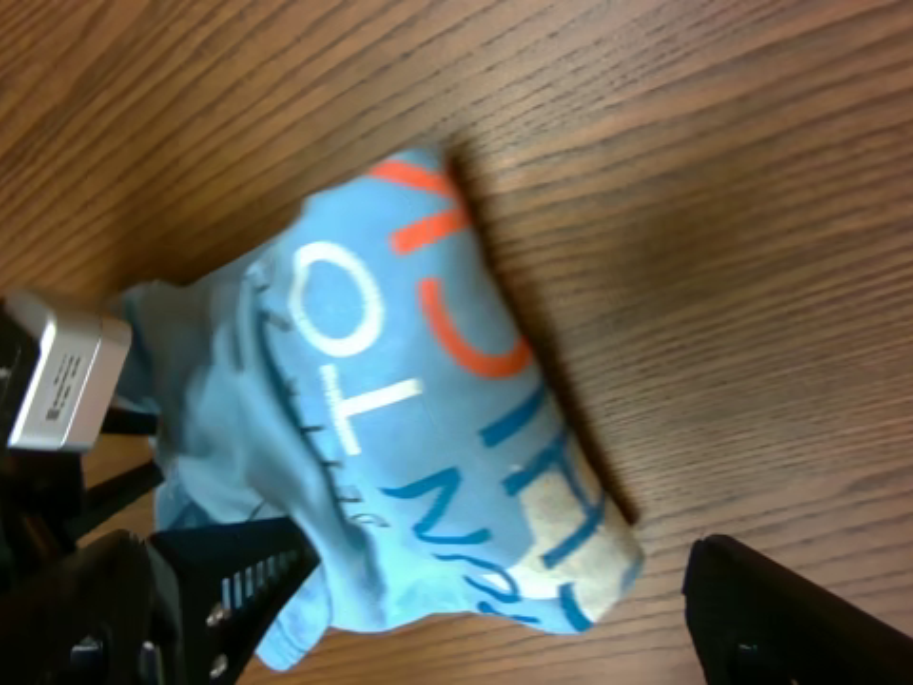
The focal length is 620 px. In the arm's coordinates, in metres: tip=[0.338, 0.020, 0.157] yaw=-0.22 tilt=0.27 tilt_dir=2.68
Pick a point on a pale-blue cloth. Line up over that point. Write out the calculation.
Pale-blue cloth: pixel (331, 368)
Going straight down, the gripper lands at: (530, 285)
Error right in the picture ≈ -0.072 m
Error up in the picture ≈ -0.030 m
Picture right, in the arm's axes = (cos(yaw), sin(yaw)) = (cos(-0.22), sin(-0.22)) = (0.976, -0.218)
Picture up, in the arm's axes = (-sin(yaw), cos(yaw)) = (0.218, 0.976)
Move = error right × picture right + error up × picture up = -0.072 × (0.976, -0.218) + (-0.030) × (0.218, 0.976) = (-0.077, -0.014) m
Target = tip + move = (0.338, 0.020) + (-0.077, -0.014) = (0.261, 0.006) m
Distance to move = √((-0.077)² + (-0.014)²) = 0.078 m
Already lined up (within 0.02 m)? 0.078 ≥ 0.02, so no
